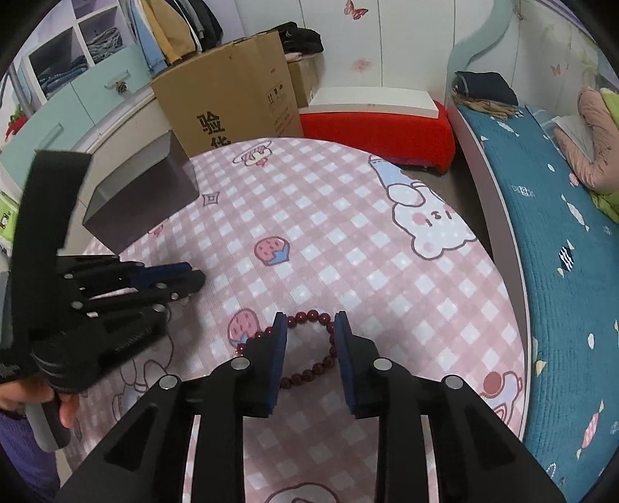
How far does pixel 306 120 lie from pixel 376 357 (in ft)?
3.851

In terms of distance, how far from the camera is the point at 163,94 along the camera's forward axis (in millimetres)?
620

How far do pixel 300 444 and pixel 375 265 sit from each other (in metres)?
0.133

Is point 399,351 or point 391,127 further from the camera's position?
point 391,127

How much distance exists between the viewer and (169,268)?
0.168 metres

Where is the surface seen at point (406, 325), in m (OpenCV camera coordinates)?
(0.062, 0.043, 0.141)

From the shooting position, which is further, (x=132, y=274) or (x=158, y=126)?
(x=158, y=126)

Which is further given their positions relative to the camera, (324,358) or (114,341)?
(324,358)

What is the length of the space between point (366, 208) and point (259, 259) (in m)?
0.099

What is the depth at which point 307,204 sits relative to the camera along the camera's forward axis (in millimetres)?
210

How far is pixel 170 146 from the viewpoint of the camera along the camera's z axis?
205 millimetres

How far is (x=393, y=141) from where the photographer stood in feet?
3.336

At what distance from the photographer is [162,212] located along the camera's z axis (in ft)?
0.770

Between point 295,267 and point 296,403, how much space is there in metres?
0.097

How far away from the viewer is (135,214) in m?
0.215

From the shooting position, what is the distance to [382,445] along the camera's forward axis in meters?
0.047

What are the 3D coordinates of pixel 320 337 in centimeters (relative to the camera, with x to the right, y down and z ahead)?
(0.6, 5.0, 14.9)

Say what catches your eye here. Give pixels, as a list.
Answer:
- red bead bracelet (309,317)
